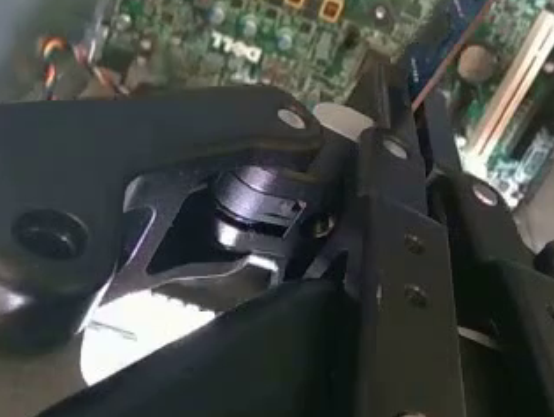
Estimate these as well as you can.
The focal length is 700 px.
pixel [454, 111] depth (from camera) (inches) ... 14.3
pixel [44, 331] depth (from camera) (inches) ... 2.8
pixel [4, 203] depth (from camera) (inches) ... 2.9
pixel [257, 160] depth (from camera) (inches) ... 4.3
